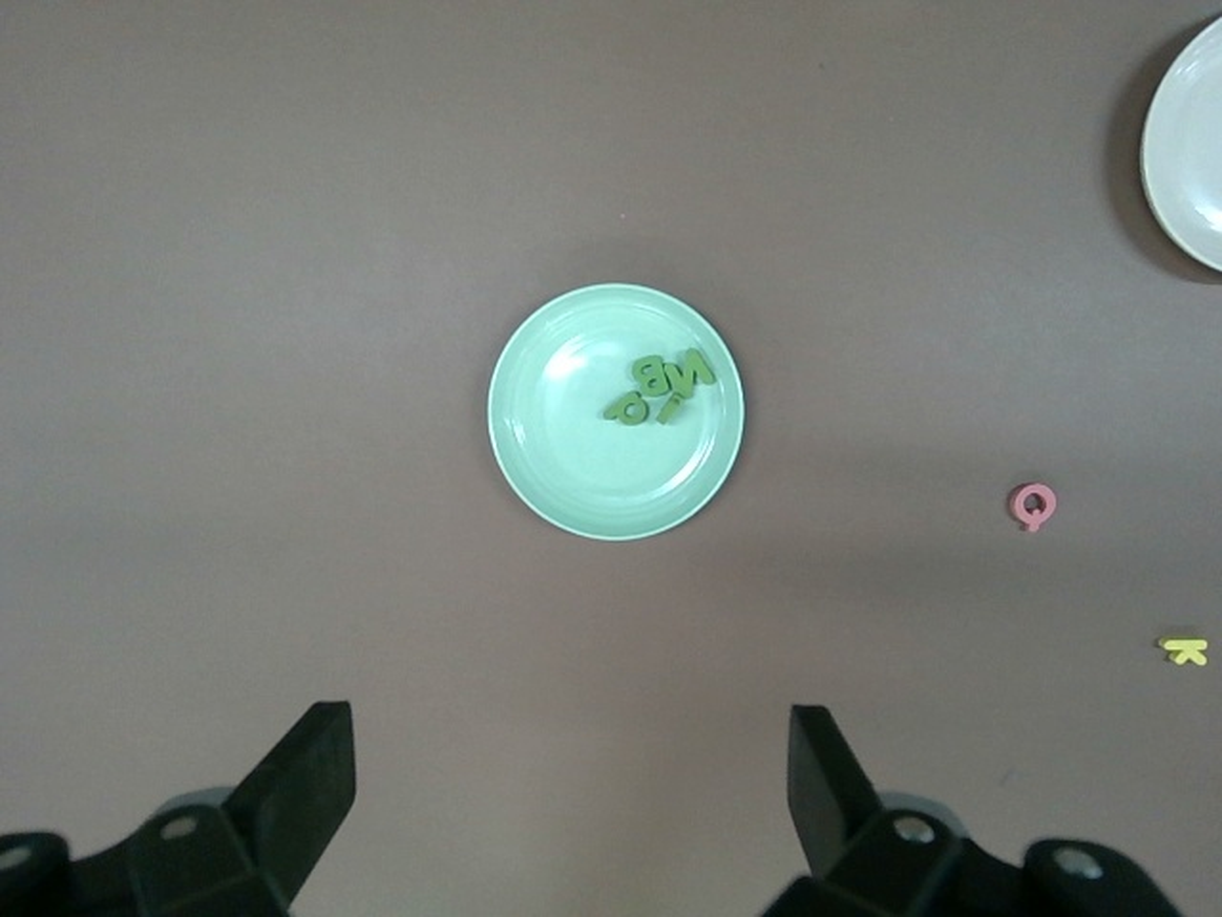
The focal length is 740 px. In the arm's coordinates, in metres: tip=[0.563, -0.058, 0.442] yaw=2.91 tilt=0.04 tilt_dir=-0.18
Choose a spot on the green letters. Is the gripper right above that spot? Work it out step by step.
Green letters: at (663, 386)
Spot straight below the gripper: (626, 494)
Offset right in the picture ≈ 0.031 m
Offset up in the picture ≈ 0.085 m
Picture right, in the arm's axes = (cos(yaw), sin(yaw)) = (cos(2.91), sin(2.91)) = (-0.973, 0.230)
Picture up, in the arm's axes = (-sin(yaw), cos(yaw)) = (-0.230, -0.973)
Move = offset right · picture right + offset up · picture up = 0.031 · (-0.973, 0.230) + 0.085 · (-0.230, -0.973) = (-0.050, -0.076) m
Target = tip + move = (0.563, -0.058) + (-0.050, -0.076) = (0.513, -0.134) m
Length of the move = √((-0.050)² + (-0.076)²) = 0.091 m
Lined up (within 0.02 m)? 0.091 ≥ 0.02, so no
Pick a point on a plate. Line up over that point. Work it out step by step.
Plate: at (554, 478)
Spot straight below the gripper: (626, 494)
Offset right in the picture ≈ -0.059 m
Offset up in the picture ≈ 0.013 m
Picture right, in the arm's axes = (cos(yaw), sin(yaw)) = (cos(2.91), sin(2.91)) = (-0.973, 0.230)
Picture up, in the arm's axes = (-sin(yaw), cos(yaw)) = (-0.230, -0.973)
Move = offset right · picture right + offset up · picture up = -0.059 · (-0.973, 0.230) + 0.013 · (-0.230, -0.973) = (0.054, -0.026) m
Target = tip + move = (0.563, -0.058) + (0.054, -0.026) = (0.617, -0.084) m
Length of the move = √(0.054² + (-0.026)²) = 0.060 m
Lined up before the move (within 0.02 m)? 0.060 ≥ 0.02, so no
